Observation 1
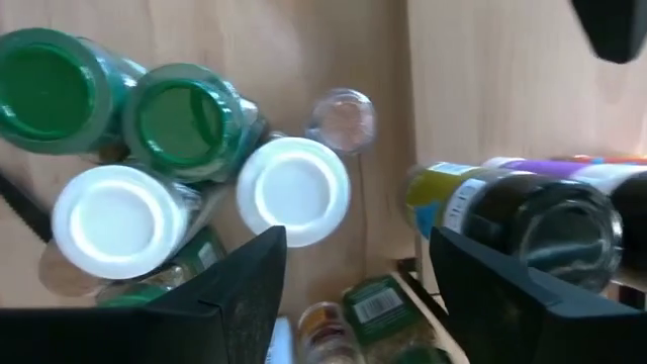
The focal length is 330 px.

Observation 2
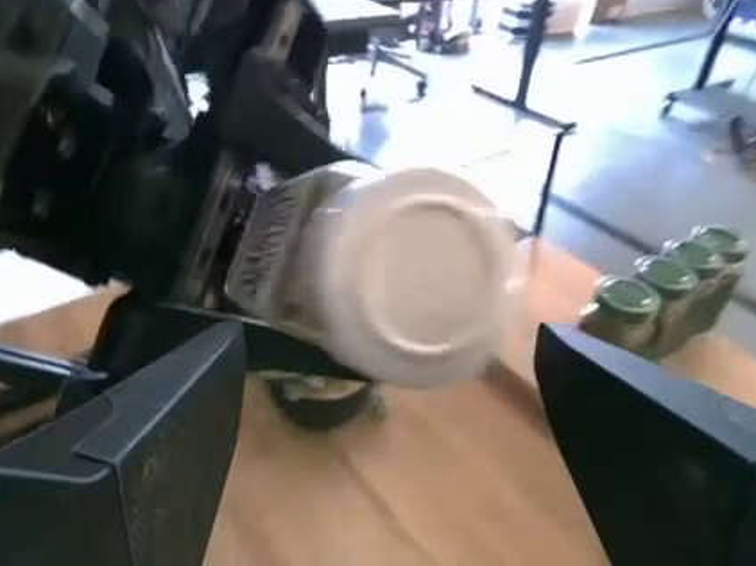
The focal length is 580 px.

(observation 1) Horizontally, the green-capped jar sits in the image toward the left.
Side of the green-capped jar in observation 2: right.
